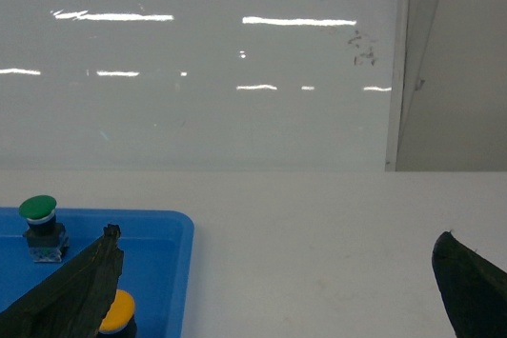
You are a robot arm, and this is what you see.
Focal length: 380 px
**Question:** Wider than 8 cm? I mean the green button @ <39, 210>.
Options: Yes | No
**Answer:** No

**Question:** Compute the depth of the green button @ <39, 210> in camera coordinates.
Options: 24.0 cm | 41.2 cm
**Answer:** 41.2 cm

